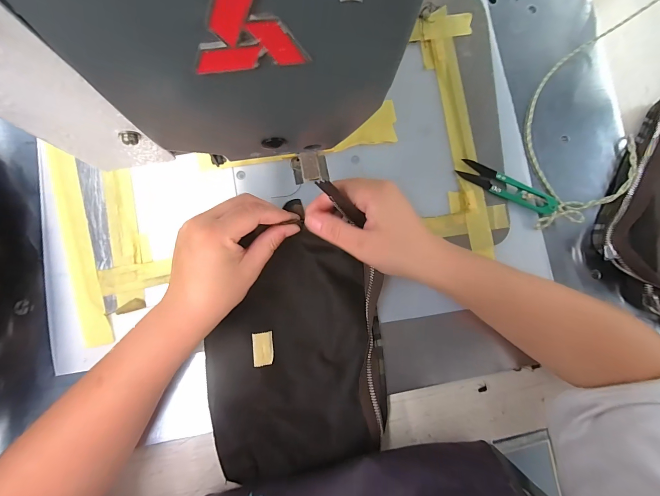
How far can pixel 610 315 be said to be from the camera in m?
0.246

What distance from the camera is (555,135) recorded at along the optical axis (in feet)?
1.073

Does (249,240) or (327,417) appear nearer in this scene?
(249,240)

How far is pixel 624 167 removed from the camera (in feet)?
1.070

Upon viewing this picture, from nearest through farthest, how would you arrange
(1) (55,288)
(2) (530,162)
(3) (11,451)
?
1. (3) (11,451)
2. (1) (55,288)
3. (2) (530,162)

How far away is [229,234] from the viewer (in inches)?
8.52

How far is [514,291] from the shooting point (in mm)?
266

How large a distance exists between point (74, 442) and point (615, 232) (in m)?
0.498

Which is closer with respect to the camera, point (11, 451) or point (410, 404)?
point (11, 451)

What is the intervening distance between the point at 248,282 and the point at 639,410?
303 mm

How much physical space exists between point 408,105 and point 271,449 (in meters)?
0.361

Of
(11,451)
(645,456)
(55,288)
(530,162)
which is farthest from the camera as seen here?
(530,162)

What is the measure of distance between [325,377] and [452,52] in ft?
1.184

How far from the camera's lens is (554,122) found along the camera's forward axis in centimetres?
32.8

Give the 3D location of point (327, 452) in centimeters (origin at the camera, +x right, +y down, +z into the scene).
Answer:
(-0.3, 18.8, 27.7)

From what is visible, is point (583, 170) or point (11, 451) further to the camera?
point (583, 170)

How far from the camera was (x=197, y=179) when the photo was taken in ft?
0.976

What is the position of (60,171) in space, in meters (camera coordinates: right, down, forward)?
(-0.250, -0.071, 0.280)

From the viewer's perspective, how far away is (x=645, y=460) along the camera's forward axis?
7.60 inches

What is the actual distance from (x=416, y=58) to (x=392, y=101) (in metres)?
0.055

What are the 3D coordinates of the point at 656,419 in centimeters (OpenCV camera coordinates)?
(22.3, 11.7, 20.6)

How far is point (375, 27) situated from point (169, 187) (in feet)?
0.850

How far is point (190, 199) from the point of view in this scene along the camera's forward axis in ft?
0.966
